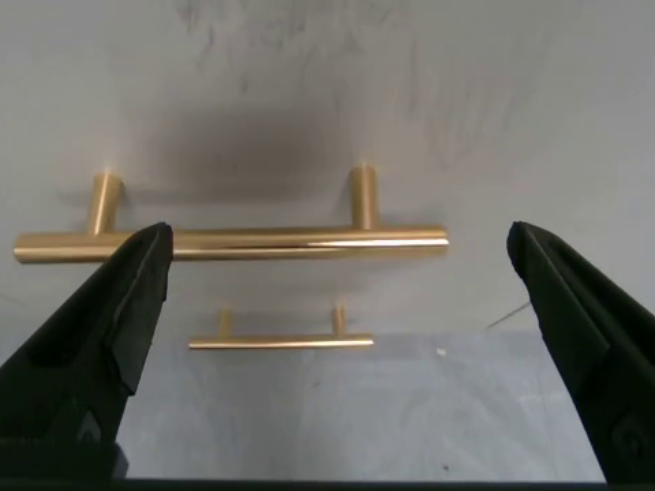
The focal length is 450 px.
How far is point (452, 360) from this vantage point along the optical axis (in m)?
0.52

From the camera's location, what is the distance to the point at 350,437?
494 mm

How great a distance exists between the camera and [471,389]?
1.671ft

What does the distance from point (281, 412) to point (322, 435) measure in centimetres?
5.2

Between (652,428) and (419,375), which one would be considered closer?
(652,428)

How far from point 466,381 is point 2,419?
509 mm

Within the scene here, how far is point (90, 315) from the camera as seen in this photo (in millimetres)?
87

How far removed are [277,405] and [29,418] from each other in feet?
1.54

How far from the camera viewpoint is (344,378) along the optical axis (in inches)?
20.33

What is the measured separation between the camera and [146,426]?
0.51m

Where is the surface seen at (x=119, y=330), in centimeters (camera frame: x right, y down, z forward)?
(-4.1, 1.7, 8.7)

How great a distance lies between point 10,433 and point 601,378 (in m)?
0.10

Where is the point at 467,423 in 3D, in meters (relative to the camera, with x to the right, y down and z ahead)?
(0.154, 0.197, 0.497)

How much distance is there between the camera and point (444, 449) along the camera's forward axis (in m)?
0.49

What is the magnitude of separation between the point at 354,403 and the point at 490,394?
0.504ft

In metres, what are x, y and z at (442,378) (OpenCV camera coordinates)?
(0.131, 0.152, 0.514)

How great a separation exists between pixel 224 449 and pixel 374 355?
7.86 inches

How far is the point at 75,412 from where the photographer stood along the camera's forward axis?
0.237 feet

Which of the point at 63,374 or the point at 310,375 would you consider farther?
the point at 310,375

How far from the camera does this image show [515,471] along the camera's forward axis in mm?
478

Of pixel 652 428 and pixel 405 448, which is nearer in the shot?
pixel 652 428
